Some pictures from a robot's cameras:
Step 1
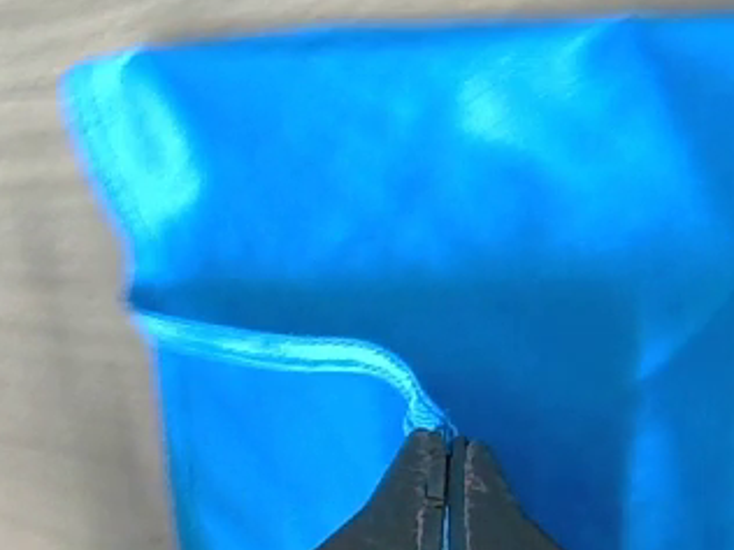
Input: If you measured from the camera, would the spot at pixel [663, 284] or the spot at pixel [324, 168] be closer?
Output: The spot at pixel [663, 284].
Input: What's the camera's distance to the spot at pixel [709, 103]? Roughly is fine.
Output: Approx. 7 in.
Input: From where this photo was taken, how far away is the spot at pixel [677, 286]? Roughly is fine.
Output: Approx. 7 in.
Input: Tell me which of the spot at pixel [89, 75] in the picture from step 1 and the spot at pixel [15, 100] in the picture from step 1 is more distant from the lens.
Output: The spot at pixel [15, 100] in the picture from step 1.
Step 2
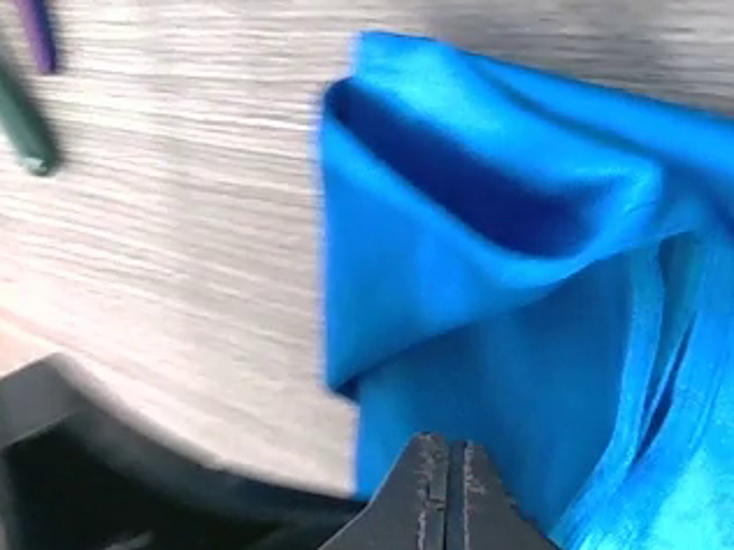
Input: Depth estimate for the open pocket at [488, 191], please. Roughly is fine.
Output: Approx. 7 in.
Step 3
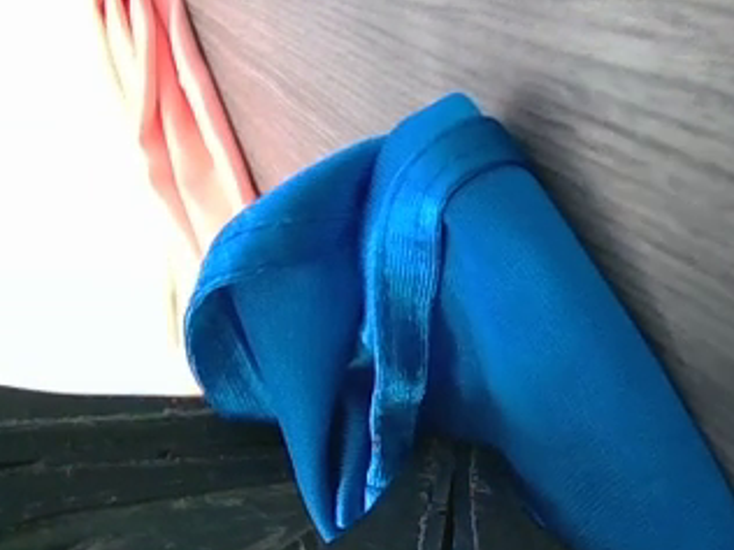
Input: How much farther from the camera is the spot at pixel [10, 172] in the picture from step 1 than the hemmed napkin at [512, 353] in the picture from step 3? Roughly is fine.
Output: 9 in.
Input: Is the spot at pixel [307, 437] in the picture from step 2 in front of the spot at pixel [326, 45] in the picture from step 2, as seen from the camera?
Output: Nope.
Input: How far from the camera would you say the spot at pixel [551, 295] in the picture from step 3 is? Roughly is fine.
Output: Approx. 4 in.
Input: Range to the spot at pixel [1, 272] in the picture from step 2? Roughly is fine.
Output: Approx. 16 in.
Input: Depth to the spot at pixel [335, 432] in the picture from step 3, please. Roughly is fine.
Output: Approx. 5 in.
